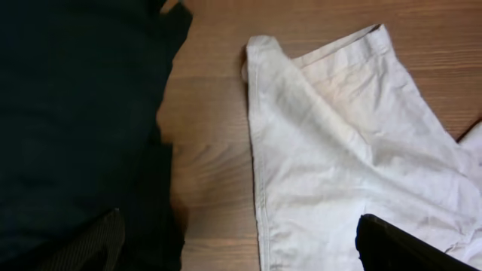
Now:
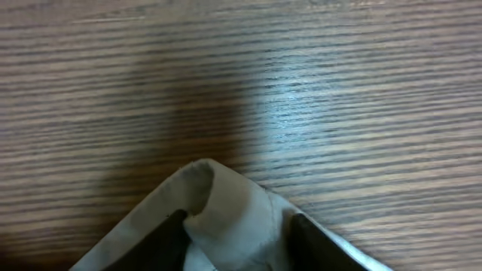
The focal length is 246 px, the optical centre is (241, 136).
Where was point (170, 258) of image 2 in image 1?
on the gripper
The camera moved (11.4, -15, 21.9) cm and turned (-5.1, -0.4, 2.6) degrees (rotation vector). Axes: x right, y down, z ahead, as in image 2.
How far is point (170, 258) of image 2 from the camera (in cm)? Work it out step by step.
Match in image 1: it moves with the camera, so can't triangulate
Estimated depth: about 7.2 cm
